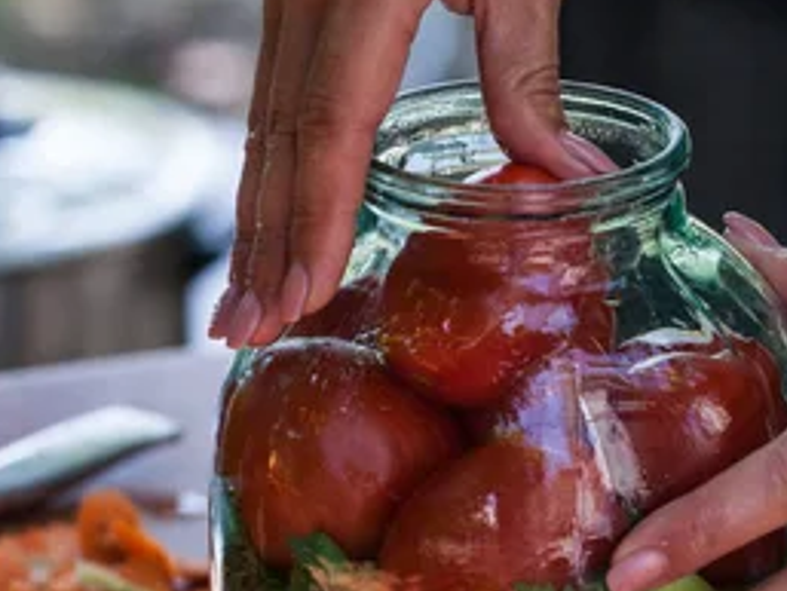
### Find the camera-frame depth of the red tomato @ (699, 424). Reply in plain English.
Close to 105.8 centimeters.

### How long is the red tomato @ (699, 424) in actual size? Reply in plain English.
6.4 centimeters end to end.

